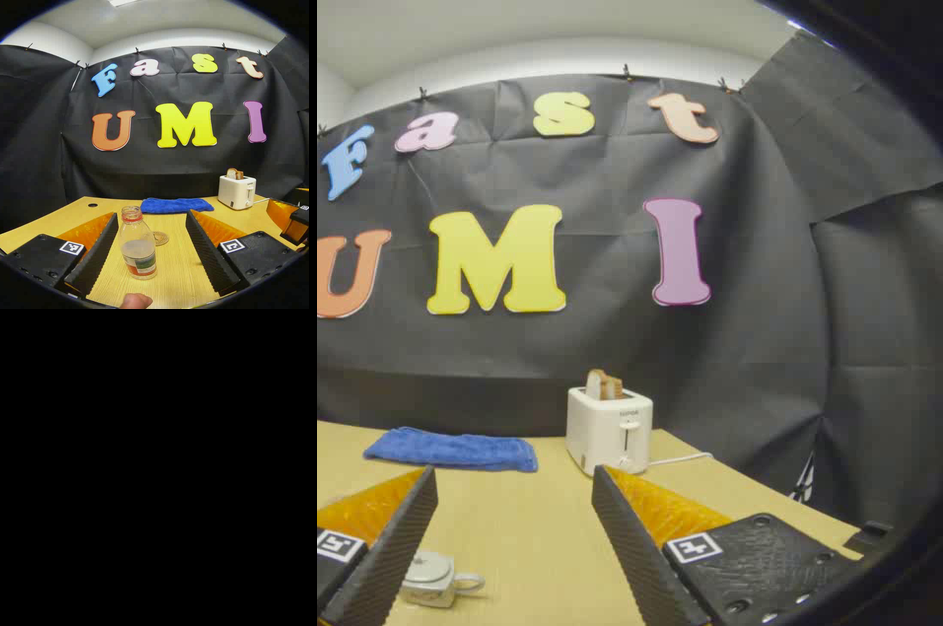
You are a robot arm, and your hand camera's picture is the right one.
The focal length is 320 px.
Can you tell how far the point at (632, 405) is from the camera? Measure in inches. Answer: 20.8 in.
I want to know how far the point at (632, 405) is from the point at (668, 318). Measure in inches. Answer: 12.1 in.
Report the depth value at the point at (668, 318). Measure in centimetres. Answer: 77.2 cm.
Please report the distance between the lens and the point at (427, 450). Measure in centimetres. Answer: 47.3 cm.
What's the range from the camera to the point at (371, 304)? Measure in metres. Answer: 0.616 m.
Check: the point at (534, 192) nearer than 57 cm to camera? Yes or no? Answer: No.
